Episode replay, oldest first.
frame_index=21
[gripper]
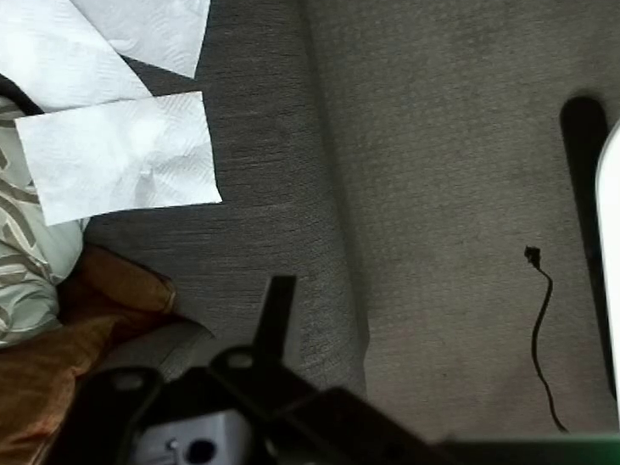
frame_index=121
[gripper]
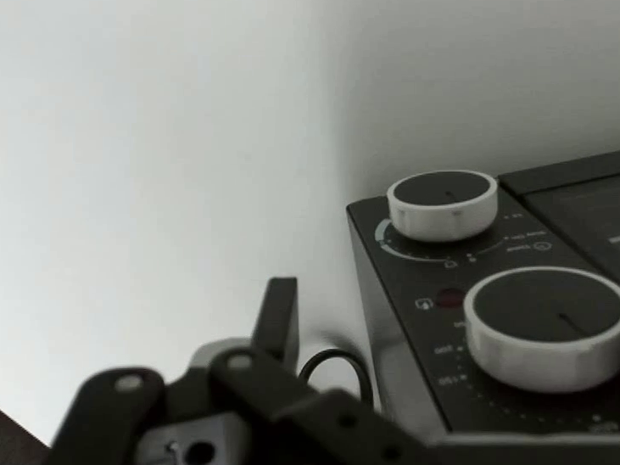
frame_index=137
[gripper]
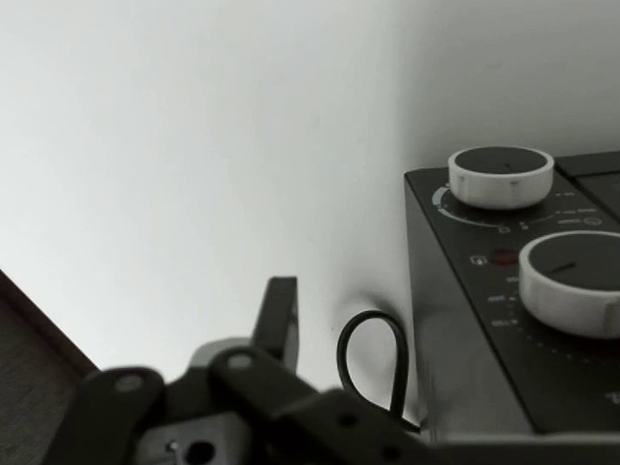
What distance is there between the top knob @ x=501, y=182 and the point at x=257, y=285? From the top knob @ x=501, y=182 to the point at x=257, y=285 it is 6.3 in.
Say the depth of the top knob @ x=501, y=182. Along the camera's viewing axis, the top knob @ x=501, y=182 is 9.2 in out.
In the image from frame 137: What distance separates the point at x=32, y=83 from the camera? The distance from the camera to the point at x=32, y=83 is 12.1 in.
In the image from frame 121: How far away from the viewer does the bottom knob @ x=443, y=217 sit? The image puts the bottom knob @ x=443, y=217 at a depth of 8.7 in.
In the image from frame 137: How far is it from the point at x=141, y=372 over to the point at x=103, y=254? Taking depth into account, the point at x=141, y=372 and the point at x=103, y=254 are 9.5 in apart.
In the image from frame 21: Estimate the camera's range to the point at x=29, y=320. From where the picture was taken, the point at x=29, y=320 is about 34.3 in away.
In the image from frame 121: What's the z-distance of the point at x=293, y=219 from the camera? As far as I can tell, the point at x=293, y=219 is 12.3 in from the camera.
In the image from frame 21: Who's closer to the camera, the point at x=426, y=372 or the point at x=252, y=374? Between the point at x=426, y=372 and the point at x=252, y=374, the one more in the foreground is the point at x=252, y=374.
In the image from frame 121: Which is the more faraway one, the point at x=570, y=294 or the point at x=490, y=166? Seen from the camera, of the point at x=570, y=294 and the point at x=490, y=166 the further one is the point at x=490, y=166.
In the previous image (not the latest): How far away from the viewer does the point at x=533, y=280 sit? From where the picture was taken, the point at x=533, y=280 is about 6.6 in away.
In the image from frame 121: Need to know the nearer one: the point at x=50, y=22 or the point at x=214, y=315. Looking at the point at x=50, y=22 and the point at x=214, y=315, the camera sits closer to the point at x=50, y=22.
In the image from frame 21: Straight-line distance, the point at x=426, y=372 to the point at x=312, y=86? Going straight from the point at x=426, y=372 to the point at x=312, y=86 covers 30.4 in.
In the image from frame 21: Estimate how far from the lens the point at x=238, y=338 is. Measured from the camera, the point at x=238, y=338 is 37.3 in away.
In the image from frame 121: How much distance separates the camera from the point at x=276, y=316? The z-distance from the camera to the point at x=276, y=316 is 5.3 in.
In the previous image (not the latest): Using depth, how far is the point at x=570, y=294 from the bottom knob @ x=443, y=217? Taking depth into account, the point at x=570, y=294 and the bottom knob @ x=443, y=217 are 2.7 in apart.
